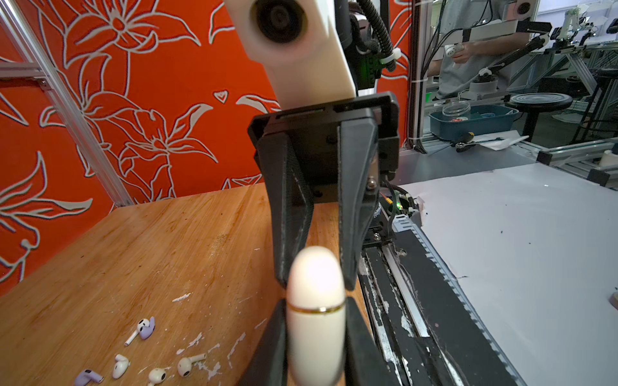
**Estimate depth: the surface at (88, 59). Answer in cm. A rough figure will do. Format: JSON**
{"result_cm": 59}

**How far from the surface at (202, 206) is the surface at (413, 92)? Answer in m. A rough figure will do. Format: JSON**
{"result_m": 0.70}

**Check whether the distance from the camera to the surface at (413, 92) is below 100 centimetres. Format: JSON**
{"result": true}

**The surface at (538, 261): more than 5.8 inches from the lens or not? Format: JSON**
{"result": true}

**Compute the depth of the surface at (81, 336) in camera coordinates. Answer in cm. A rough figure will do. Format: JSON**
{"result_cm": 33}

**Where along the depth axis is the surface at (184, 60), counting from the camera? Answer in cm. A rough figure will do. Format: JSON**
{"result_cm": 60}

